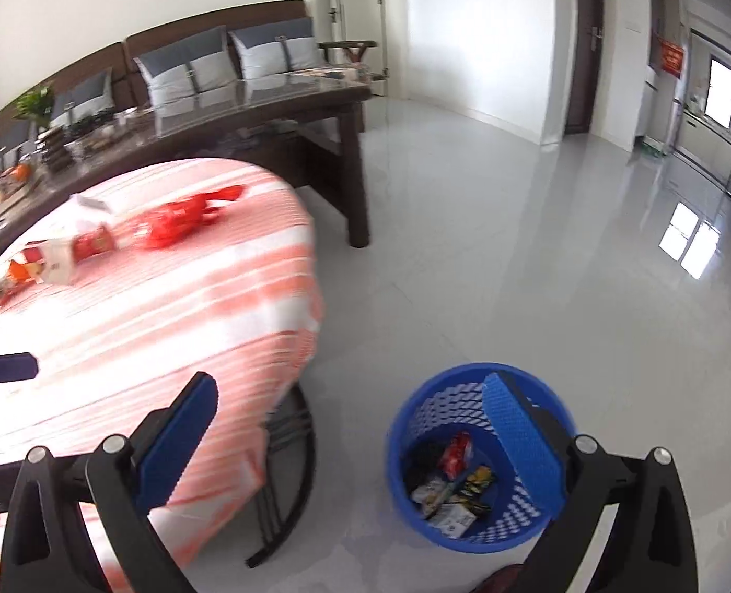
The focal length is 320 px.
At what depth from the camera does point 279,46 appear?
1.546 metres

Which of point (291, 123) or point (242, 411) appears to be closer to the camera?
point (242, 411)

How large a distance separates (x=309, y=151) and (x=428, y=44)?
2.127 m

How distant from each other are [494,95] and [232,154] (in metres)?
2.014

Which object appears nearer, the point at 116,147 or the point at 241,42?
the point at 116,147

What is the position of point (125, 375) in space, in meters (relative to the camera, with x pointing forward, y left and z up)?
(0.168, 0.160, -0.055)

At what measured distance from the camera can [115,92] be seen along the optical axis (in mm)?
1243

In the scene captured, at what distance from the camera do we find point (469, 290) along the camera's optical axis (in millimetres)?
877

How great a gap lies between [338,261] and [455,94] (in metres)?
2.152

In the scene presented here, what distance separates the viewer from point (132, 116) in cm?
59.5

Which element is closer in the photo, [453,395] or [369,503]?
[453,395]

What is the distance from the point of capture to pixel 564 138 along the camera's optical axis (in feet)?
6.796

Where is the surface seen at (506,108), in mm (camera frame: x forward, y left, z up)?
(1893, -1052, 1358)

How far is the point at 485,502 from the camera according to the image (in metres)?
0.419

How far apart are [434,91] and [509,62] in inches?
32.73

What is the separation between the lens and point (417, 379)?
68.6cm

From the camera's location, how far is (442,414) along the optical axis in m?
0.485

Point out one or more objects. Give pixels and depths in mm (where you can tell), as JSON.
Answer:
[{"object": "glass-topped coffee table", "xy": [265, 99]}, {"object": "cushioned wooden sofa", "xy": [202, 64], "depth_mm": 1396}]
